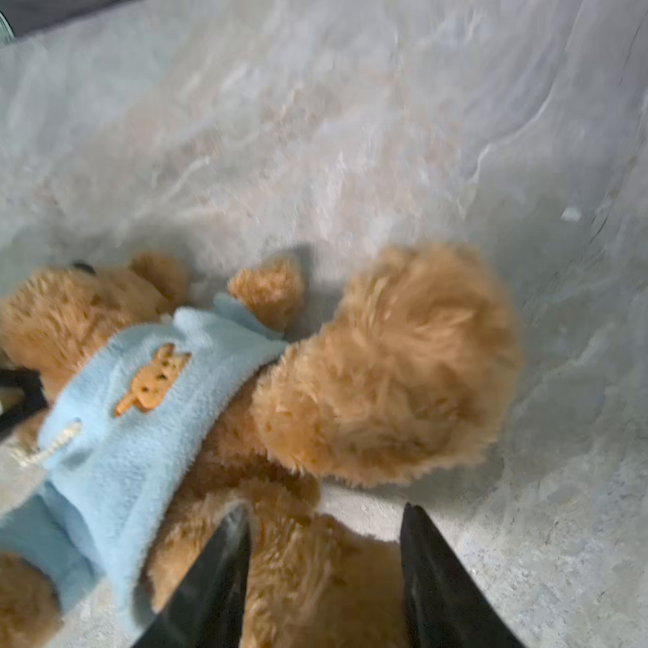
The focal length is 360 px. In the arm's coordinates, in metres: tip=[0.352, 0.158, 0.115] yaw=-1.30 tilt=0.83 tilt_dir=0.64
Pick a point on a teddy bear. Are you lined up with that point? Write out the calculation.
Teddy bear: pixel (384, 365)
Going straight down, the gripper lands at: (395, 478)
Error right in the picture ≈ 0.013 m (as if seen from straight overhead; perspective puts the point's pixel left of the landing spot)
Error up in the picture ≈ 0.043 m
Picture right, in the arm's axes = (cos(yaw), sin(yaw)) = (cos(-1.30), sin(-1.30)) = (0.267, -0.964)
Picture up, in the arm's axes = (-sin(yaw), cos(yaw)) = (0.964, 0.267)
Move = error right × picture right + error up × picture up = 0.013 × (0.267, -0.964) + 0.043 × (0.964, 0.267) = (0.045, -0.001) m
New position = tip + move = (0.352, 0.158) + (0.045, -0.001) = (0.397, 0.157) m
Distance to move = √(0.045² + (-0.001)²) = 0.045 m
Lined up (within 0.02 m)? 0.045 ≥ 0.02, so no
